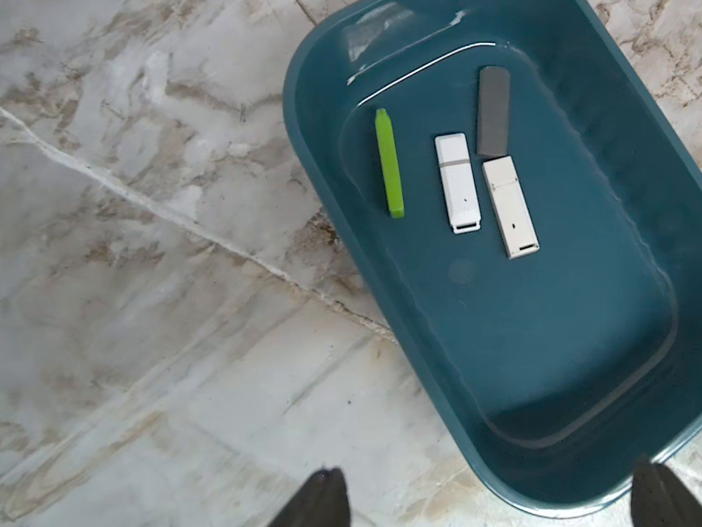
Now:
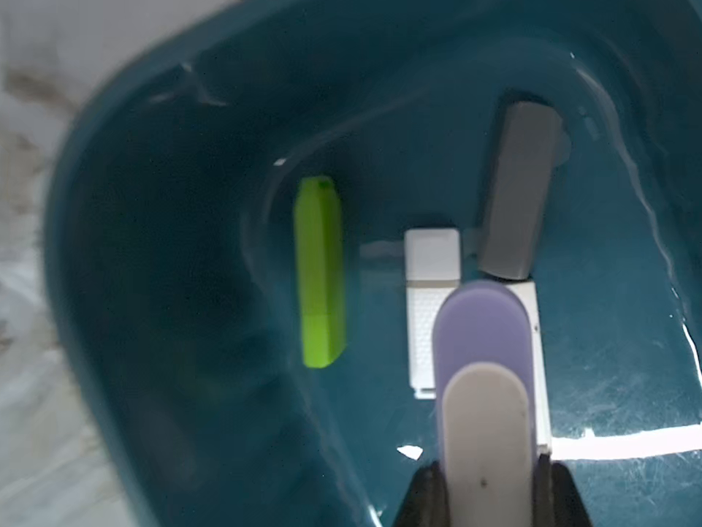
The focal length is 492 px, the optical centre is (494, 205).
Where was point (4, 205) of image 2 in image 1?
[162, 163]
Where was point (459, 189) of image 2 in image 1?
[460, 114]
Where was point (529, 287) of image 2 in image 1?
[508, 159]
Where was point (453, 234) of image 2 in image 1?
[462, 136]
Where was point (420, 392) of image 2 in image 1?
[456, 229]
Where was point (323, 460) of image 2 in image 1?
[399, 288]
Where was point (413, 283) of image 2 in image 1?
[444, 164]
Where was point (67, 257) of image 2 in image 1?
[294, 108]
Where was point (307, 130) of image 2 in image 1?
[371, 94]
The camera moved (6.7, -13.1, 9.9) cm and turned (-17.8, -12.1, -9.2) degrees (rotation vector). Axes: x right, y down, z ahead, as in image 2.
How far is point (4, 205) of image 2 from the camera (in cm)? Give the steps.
Match in image 1: (162, 163)
Lens distortion: small
Corrected for the turn = (162, 163) rotated by (17.8, 12.1, 9.2) degrees = (297, -31)
Shift in x = 297 - 4 = 293 px
Pixels from centre = 297 - 494 = -197 px
Depth = (focal length · move right - pixels from centre · move ahead) / shift = (492 · 6.7 - (-197) · 9.9) / 293 = (3296.4 - (-1950.3)) / 293 = 5246.7 / 293 = 17.9 cm
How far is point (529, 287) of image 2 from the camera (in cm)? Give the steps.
Match in image 1: (508, 159)
Lens distortion: small
Corrected for the turn = (508, 159) rotated by (17.8, 12.1, 9.2) degrees = (642, 3)
Shift in y = 3 - 287 = -284 px
Pixels from centre = 3 - 205 = -202 px
Depth = (focal length · move down - pixels from centre · move ahead) / shift = (492 · (-13.1) - (-202) · 9.9) / (-284) = (-6445.2 - (-1999.8)) / (-284) = -4445.4 / (-284) = 15.7 cm
